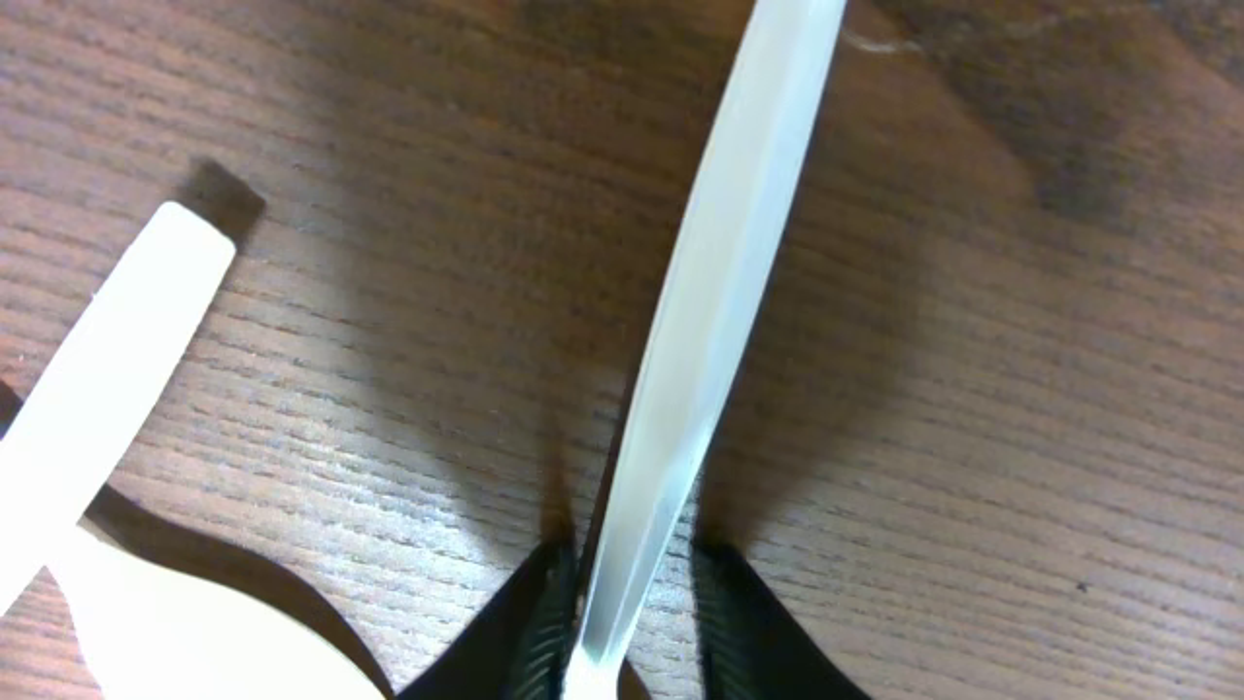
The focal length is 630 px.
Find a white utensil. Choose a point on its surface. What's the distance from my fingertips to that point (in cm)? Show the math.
Where the fingertips would meet: pixel (621, 574), depth: about 9.5 cm
White utensil: pixel (762, 129), depth: about 6.6 cm
Ahead = object depth - fingertip depth = 6.6 - 9.5 = -2.9 cm
Right of the fingertips: about 1.5 cm
Down from the fingertips: about -5.7 cm
Total distance = sqrt(ahead^2 + right^2 + down^2) = sqrt((-2.9)^2 + 1.5^2 + (-5.7)^2) = 6.6 cm
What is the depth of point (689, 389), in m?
0.078
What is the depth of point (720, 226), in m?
0.070
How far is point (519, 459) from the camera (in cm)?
8.6
